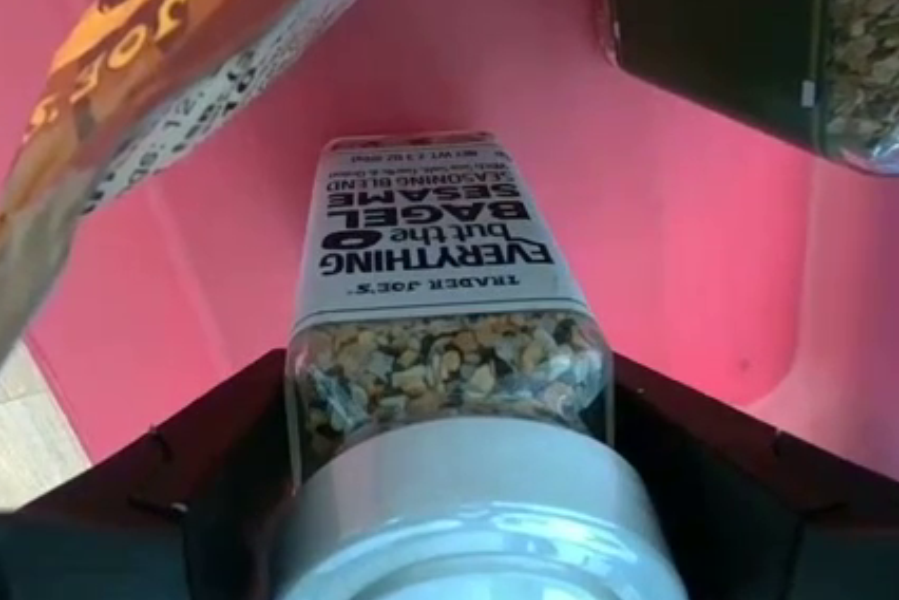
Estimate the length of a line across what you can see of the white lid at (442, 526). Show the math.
Physical size: about 3.7 cm
Opposite edges: (285, 526), (655, 526)
Size in pixels = 655 - 285 = 370 px
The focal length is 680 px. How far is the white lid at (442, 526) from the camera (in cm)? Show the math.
Depth = focal length * physical size / size in pixels = 680 * 3.7 / 370 = 6.8 cm
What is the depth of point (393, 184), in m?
0.120
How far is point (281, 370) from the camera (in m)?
0.094
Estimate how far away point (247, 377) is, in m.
0.092
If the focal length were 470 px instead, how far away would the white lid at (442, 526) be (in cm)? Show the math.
Depth = focal length * physical size / size in pixels = 470 * 3.7 / 370 = 4.7 cm
